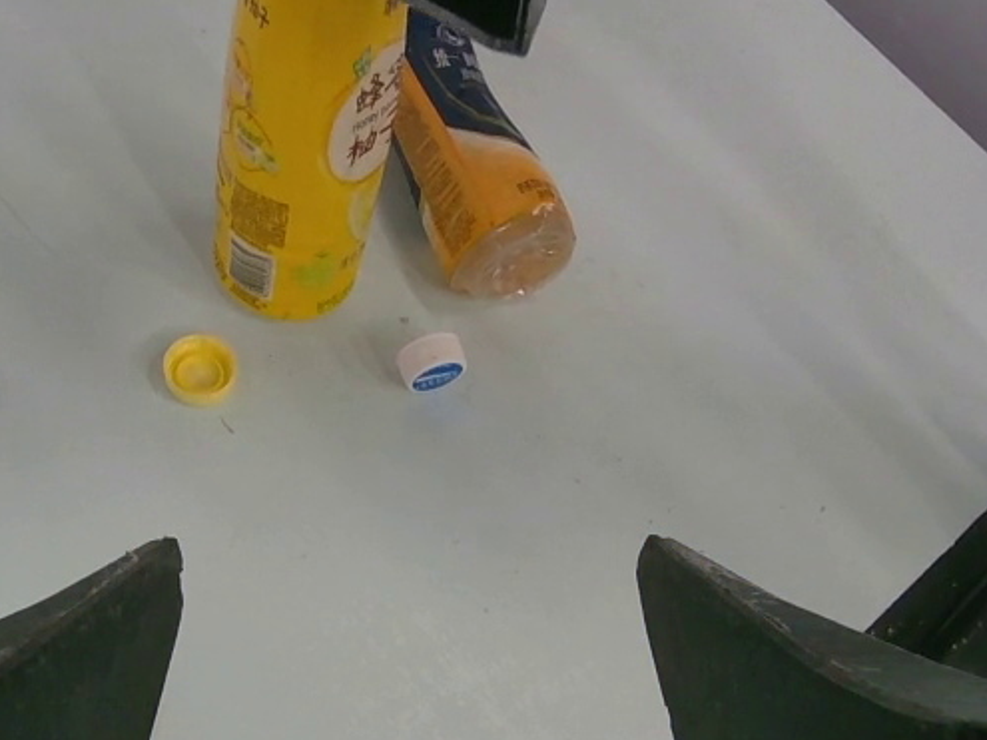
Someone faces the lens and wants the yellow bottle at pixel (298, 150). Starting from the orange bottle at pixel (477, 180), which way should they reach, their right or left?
Right.
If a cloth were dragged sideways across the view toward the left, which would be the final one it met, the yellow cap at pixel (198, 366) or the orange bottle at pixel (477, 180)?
The yellow cap.
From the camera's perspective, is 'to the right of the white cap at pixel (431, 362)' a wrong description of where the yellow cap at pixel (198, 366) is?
Yes.
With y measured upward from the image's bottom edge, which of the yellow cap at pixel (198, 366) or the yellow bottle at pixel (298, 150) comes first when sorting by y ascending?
The yellow cap.
